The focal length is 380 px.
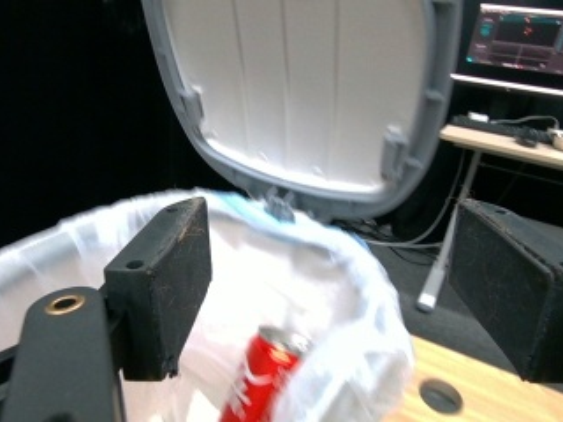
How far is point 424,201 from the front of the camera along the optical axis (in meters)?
1.938

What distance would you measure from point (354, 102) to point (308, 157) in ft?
0.179

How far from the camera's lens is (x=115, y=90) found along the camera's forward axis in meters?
1.294

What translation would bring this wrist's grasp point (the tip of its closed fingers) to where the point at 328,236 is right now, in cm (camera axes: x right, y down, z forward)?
(1.8, 1.1, 14.8)

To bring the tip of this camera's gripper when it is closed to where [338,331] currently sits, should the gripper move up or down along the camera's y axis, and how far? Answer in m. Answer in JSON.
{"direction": "down", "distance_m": 0.052}

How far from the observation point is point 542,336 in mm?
67

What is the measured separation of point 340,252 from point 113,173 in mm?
1309

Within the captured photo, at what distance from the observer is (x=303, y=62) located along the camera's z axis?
22.4cm

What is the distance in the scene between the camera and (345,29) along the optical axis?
0.653 ft

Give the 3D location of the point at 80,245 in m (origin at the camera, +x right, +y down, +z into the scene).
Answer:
(-0.127, 0.022, 0.247)

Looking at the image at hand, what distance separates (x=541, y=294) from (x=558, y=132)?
1616mm

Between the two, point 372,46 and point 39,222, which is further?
point 39,222

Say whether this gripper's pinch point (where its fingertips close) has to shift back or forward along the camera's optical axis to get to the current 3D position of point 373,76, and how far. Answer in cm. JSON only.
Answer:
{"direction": "forward", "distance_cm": 9.4}

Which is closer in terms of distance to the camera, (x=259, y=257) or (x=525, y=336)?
(x=525, y=336)

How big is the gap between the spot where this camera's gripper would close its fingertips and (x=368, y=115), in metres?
0.131

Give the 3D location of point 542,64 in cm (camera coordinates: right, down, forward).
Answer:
(99.8, -56.2, 140.5)

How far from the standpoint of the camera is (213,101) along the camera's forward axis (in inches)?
10.98

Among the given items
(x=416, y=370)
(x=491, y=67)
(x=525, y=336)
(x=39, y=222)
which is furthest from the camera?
(x=491, y=67)

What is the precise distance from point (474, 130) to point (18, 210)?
152.2cm

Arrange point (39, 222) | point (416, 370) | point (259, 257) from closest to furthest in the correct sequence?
point (259, 257), point (416, 370), point (39, 222)

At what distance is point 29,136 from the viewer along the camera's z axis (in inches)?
43.23

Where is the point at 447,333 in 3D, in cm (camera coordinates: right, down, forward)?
(66.1, 48.6, 148.5)

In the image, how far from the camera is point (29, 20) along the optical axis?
1015 mm

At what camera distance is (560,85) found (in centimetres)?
140.1

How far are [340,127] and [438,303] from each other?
163.5cm

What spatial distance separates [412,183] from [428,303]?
1523 mm

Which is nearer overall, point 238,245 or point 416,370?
point 238,245
